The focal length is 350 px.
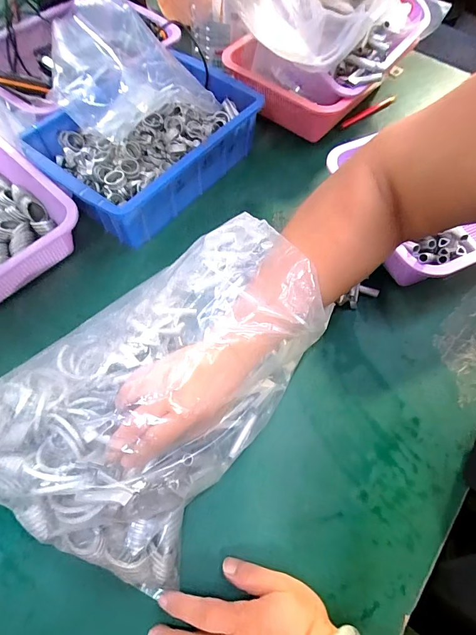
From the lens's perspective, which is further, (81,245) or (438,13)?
(438,13)

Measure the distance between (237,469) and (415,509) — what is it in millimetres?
179

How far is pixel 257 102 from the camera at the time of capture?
0.489 m

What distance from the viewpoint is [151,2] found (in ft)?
2.188

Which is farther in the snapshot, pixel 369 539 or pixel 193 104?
pixel 193 104

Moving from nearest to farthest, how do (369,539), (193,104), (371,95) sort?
(369,539) → (193,104) → (371,95)

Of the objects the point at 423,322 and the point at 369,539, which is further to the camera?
the point at 423,322

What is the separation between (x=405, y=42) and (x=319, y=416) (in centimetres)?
57.1

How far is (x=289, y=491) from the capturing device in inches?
14.06

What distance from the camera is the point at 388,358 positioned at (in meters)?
0.422

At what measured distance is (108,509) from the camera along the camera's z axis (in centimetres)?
30.1

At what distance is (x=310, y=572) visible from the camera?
322 millimetres

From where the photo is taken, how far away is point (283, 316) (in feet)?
0.962

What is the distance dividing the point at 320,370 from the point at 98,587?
29.7 centimetres

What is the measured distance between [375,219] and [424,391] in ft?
0.753

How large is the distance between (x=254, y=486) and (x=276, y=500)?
0.081 ft

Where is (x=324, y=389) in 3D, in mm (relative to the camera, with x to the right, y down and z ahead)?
(97, 82, 401)

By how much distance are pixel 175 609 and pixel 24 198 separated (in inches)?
18.99

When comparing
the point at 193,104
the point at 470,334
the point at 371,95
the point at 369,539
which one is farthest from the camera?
the point at 371,95

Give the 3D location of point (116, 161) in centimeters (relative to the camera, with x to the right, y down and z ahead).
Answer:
(-15.3, -19.6, 44.6)

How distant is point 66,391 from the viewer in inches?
14.09

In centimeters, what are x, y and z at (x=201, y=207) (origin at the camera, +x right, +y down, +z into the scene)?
(-5.1, -15.4, 49.7)

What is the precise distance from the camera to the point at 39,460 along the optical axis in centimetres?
32.1
